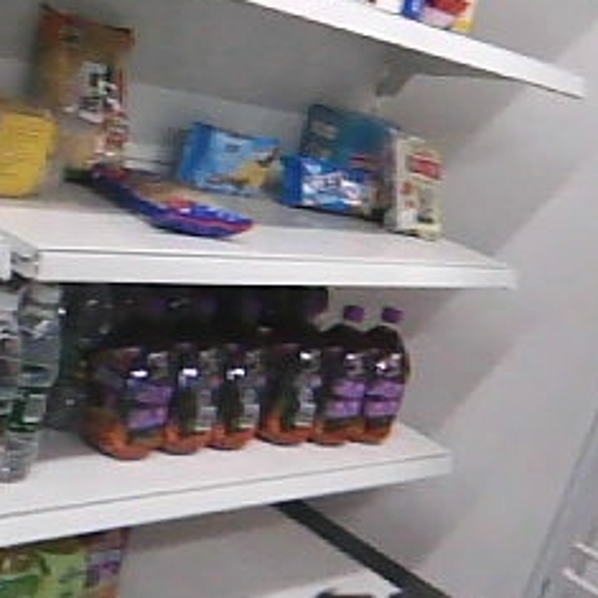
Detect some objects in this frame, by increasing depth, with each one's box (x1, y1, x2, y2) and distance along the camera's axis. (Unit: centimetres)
dark soda bottle: [81, 290, 173, 461]; 147.7 cm
dark soda bottle: [163, 290, 221, 455]; 153.8 cm
dark soda bottle: [209, 290, 270, 450]; 161.6 cm
blue snack bag: [176, 122, 280, 193]; 165.2 cm
dark soda bottle: [260, 288, 328, 445]; 167.6 cm
dark soda bottle: [313, 305, 372, 445]; 172.3 cm
dark soda bottle: [356, 305, 410, 445]; 178.6 cm

